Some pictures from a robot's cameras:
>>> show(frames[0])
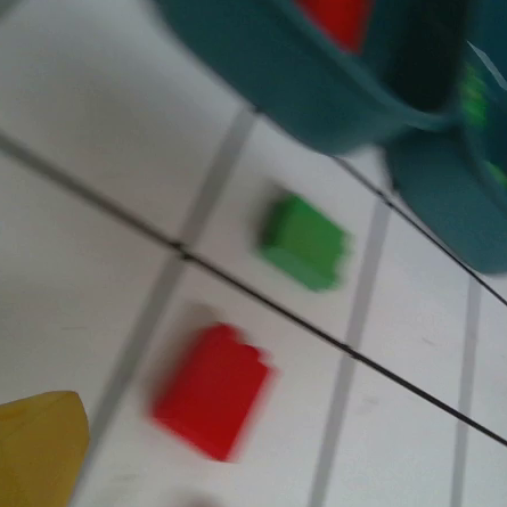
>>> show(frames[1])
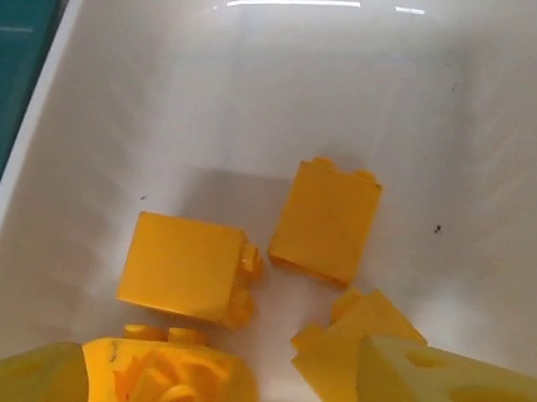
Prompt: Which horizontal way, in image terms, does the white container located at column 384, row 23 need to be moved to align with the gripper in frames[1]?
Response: left

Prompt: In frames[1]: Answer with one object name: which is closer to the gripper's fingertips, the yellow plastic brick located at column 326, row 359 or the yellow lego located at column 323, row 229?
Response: the yellow plastic brick

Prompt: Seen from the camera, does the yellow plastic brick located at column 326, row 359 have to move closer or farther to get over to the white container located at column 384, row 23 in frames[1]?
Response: farther

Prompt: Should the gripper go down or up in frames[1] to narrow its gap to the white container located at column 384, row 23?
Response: up

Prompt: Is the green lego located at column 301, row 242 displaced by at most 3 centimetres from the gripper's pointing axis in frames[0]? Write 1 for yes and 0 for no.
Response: 1

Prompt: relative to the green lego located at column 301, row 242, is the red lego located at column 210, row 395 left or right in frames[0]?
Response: left

